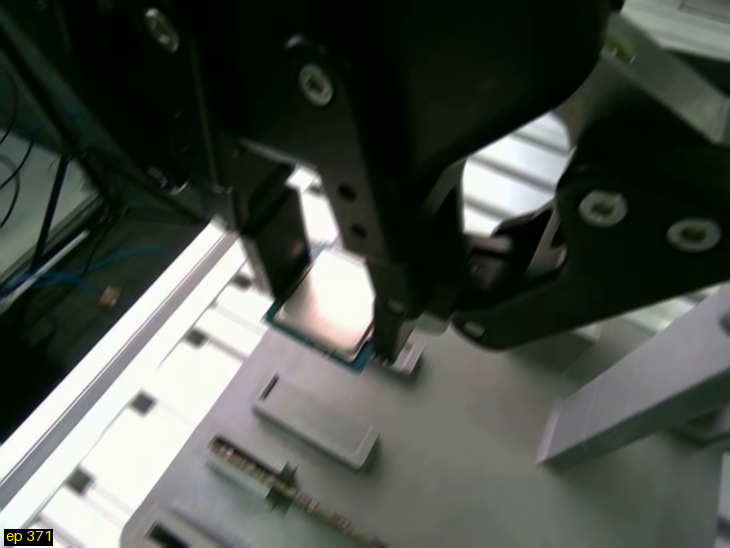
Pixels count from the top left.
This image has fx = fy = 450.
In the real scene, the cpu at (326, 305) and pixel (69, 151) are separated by 109 cm, point to point.
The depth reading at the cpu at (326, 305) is 16 cm.
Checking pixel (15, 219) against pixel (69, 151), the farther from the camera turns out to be pixel (15, 219).
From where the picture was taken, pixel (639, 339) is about 24 cm away.
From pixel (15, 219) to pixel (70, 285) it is 21 cm.
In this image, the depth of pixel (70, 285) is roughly 122 cm.
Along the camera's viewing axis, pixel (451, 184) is 10 cm out.
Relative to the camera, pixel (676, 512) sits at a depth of 19 cm.
